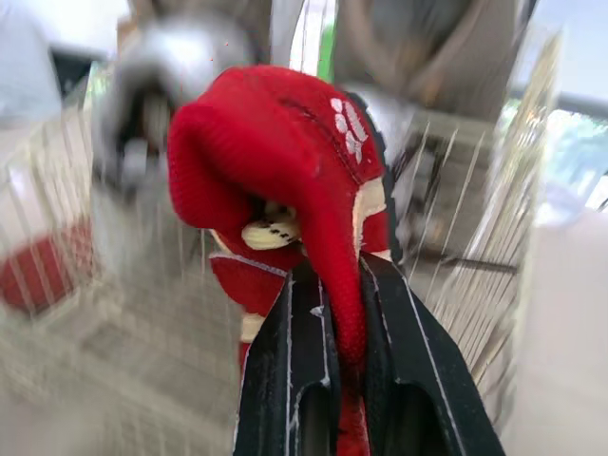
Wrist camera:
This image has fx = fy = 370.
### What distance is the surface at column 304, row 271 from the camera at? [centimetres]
8.0

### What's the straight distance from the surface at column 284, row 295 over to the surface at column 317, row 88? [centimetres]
5.0

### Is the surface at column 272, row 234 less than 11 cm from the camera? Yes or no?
Yes

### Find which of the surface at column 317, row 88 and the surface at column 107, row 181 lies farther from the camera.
surface at column 107, row 181

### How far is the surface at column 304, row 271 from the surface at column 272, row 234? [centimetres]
1.3

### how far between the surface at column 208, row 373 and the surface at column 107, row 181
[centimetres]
14.6

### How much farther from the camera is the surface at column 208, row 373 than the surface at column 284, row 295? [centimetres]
17.6

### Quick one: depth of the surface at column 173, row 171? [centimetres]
7.6

